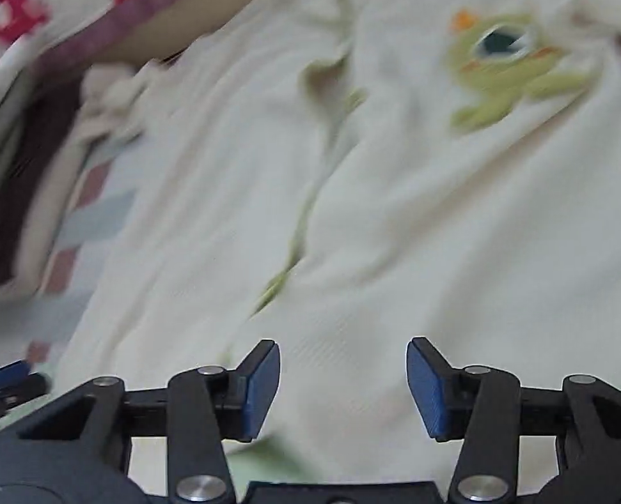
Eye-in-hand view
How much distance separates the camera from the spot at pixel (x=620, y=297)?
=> 0.193 m
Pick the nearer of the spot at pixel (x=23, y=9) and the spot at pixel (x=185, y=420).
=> the spot at pixel (x=185, y=420)
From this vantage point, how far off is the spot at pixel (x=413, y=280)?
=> 0.256 m
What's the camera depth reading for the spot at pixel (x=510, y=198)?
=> 0.249 m
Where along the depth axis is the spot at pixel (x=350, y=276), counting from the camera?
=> 0.282 m
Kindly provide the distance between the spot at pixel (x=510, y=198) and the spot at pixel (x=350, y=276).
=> 0.104 m
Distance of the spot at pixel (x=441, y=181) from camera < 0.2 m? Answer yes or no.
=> no
